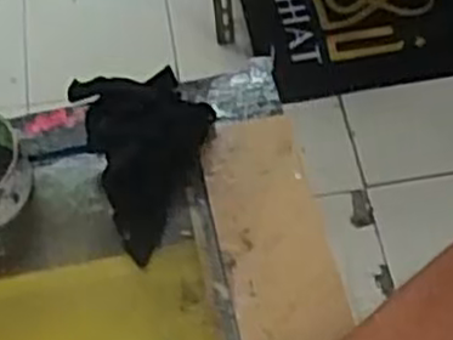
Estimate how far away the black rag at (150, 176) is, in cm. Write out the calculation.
Endpoints: (74, 79), (144, 268)
True size ≈ 15.2 cm
Size in the image = √((144 - 74)² + (268 - 79)²) = 202 px
Focal length ≈ 850 px
Distance = focal length · true size / size in the image = 850 · 15.2 / 202 = 64.0 cm
